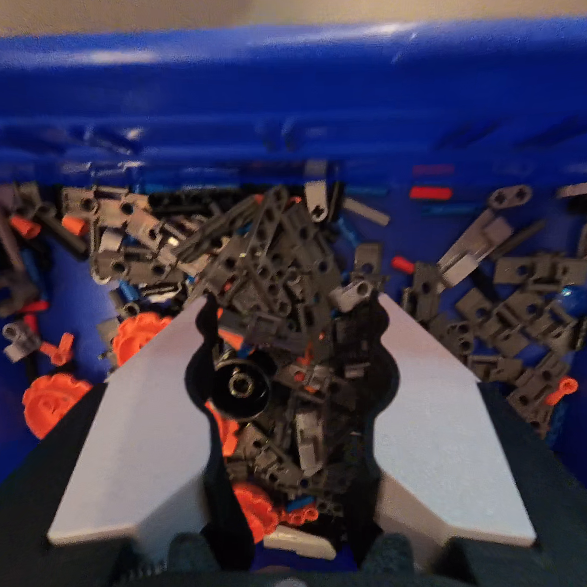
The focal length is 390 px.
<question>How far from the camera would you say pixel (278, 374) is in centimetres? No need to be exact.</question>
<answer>It's 17 cm away.</answer>
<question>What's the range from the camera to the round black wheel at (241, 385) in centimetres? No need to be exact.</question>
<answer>About 16 cm.</answer>
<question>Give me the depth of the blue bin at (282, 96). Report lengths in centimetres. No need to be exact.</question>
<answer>About 8 cm.</answer>
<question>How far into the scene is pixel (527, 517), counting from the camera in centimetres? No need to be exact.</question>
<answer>Somewhere near 6 cm.</answer>
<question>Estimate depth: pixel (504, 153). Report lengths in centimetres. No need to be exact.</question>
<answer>Estimated at 12 cm.</answer>
